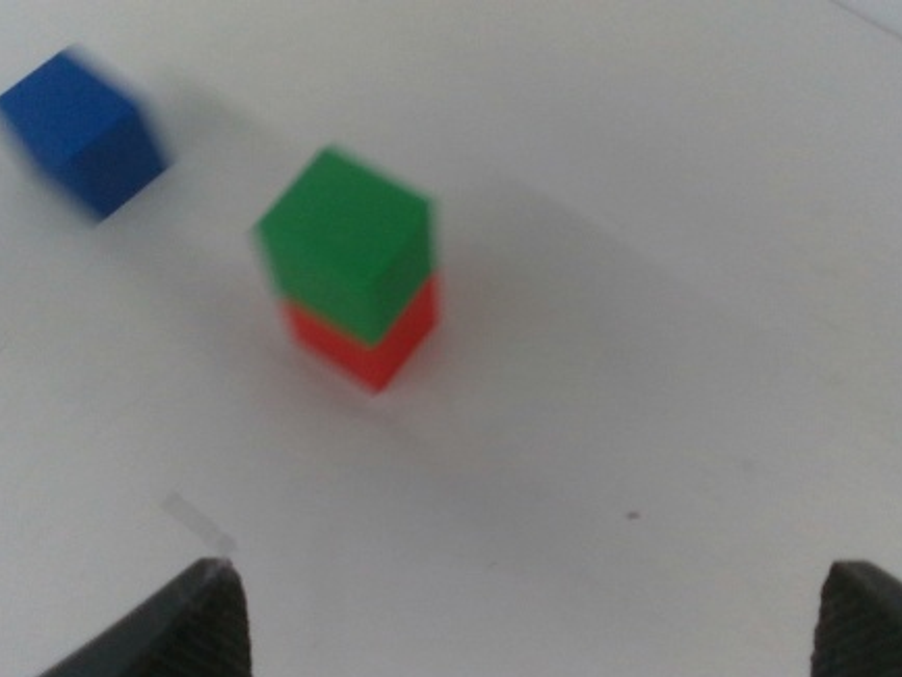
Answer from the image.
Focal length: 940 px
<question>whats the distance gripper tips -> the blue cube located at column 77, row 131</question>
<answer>39.3 cm</answer>
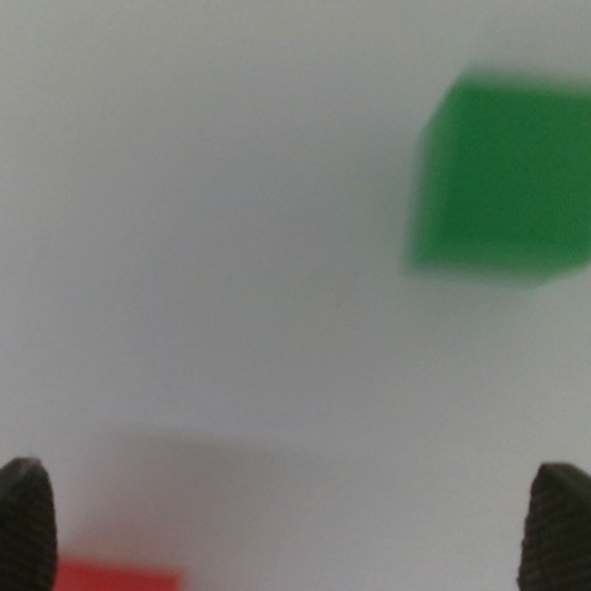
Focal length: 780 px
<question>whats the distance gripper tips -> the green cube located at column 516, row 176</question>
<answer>15.4 cm</answer>
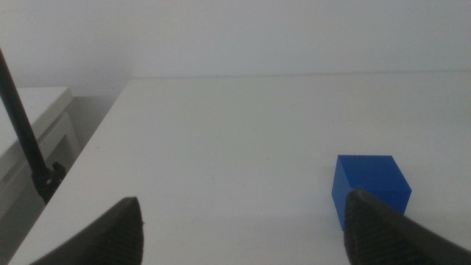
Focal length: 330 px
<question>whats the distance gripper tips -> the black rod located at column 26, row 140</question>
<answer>41.0 cm</answer>
